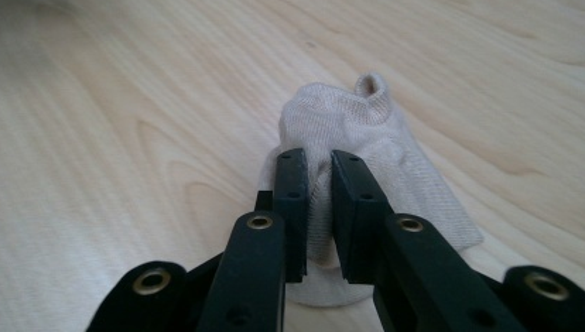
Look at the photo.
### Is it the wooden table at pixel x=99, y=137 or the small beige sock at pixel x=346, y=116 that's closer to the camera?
Closer: the small beige sock

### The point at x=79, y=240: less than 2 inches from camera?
Nope

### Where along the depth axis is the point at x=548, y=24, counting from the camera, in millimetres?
Somewhere near 206 millimetres.

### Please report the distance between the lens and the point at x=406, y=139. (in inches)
That's 5.4 inches.

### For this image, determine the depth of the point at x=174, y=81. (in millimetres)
169 millimetres or so.

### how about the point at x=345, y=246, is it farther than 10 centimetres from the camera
Nope

